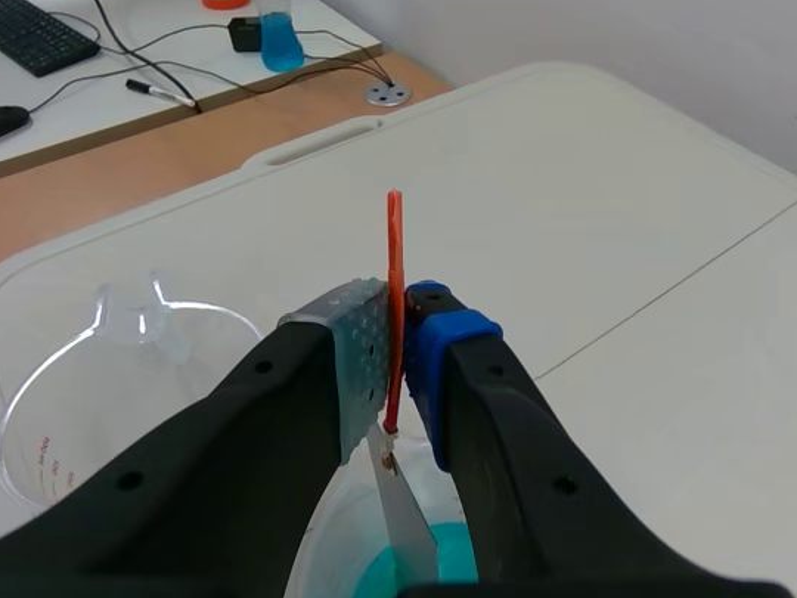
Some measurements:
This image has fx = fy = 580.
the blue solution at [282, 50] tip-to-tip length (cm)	8.6
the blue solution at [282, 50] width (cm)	5.8
